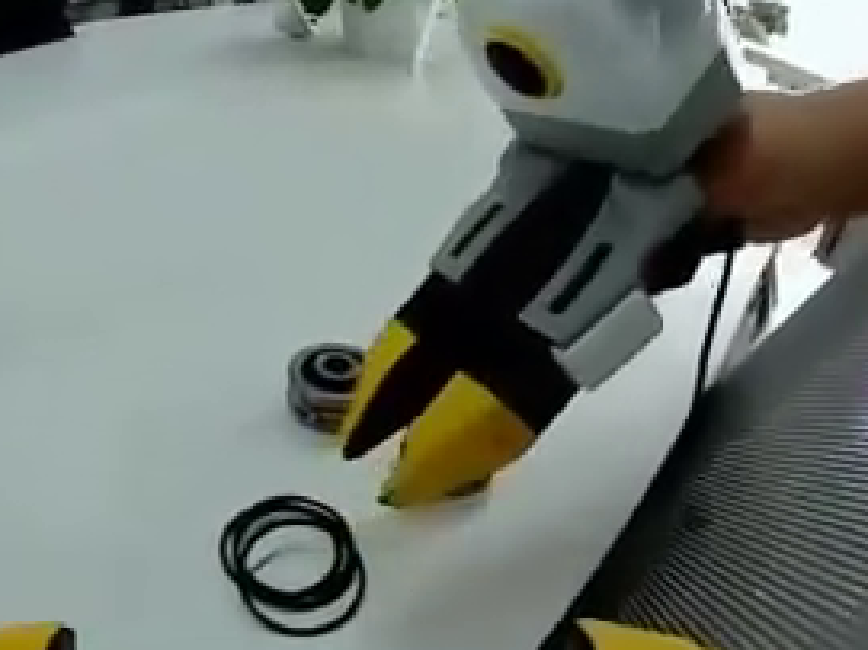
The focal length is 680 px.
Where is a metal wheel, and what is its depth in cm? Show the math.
Pixel: (331, 379)
Endpoints: (305, 425), (332, 343)
Apparent size = sqrt((332 - 305)^2 + (425 - 343)^2) = 86 px
Physical size: about 3.9 cm
Distance = focal length * physical size / apparent size = 680 * 3.9 / 86 = 30.8 cm
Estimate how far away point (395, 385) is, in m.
0.230
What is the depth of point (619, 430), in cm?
30.9
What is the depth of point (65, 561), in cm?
22.0
